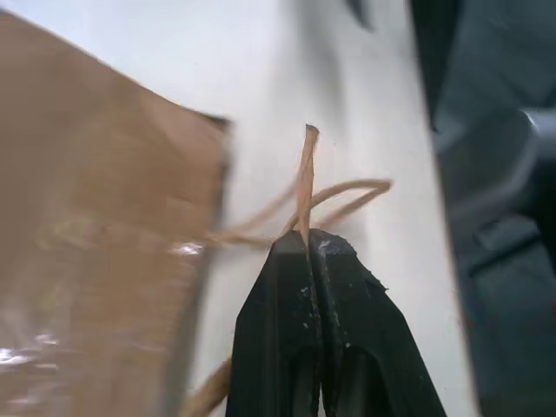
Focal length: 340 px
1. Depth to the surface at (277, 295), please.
6.7 centimetres.
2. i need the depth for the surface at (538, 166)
27.8 centimetres.
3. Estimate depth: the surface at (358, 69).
22.6 centimetres.
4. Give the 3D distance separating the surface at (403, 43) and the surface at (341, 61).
4.5 centimetres.
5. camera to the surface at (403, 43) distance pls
23.4 centimetres.
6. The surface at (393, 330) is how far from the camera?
6.1 centimetres.
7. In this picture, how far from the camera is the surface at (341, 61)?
23.3 centimetres.
